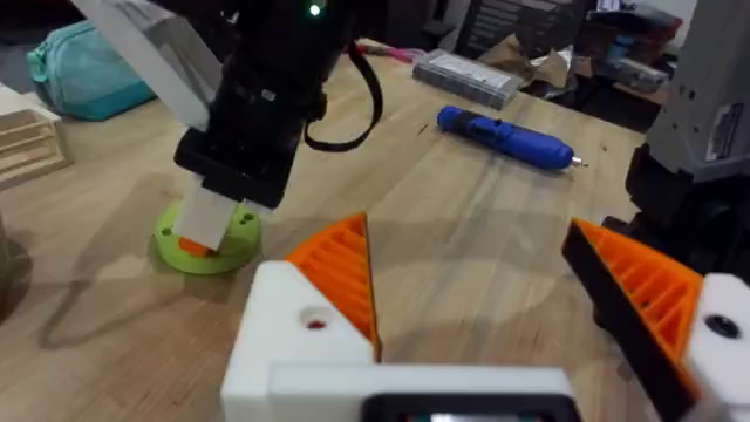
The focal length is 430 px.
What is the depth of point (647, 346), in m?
0.124
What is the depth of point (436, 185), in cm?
53.8
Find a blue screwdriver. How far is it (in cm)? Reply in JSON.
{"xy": [510, 135], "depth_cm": 61.7}
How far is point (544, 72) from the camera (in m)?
1.535
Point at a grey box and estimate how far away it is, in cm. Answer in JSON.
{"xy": [469, 75], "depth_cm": 80.1}
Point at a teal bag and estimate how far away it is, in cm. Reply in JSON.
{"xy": [88, 70], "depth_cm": 49.1}
